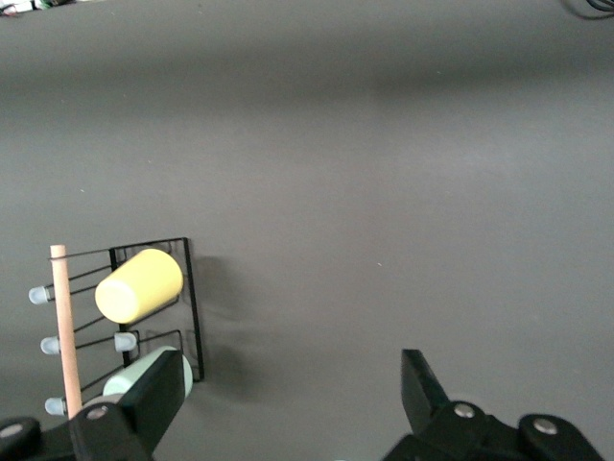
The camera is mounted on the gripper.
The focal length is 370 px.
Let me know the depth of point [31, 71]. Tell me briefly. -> The distance from the camera to point [31, 71] is 0.610 metres.
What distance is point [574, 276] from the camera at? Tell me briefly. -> The range from the camera to point [574, 276] is 0.485 metres.
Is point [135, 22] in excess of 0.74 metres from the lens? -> No
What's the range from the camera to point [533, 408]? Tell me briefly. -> In camera coordinates, point [533, 408] has a depth of 0.502 metres.
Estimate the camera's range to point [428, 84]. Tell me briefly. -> Relative to the camera, point [428, 84] sits at a depth of 0.504 metres.
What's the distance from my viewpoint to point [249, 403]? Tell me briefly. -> Point [249, 403] lies at roughly 0.571 metres from the camera.
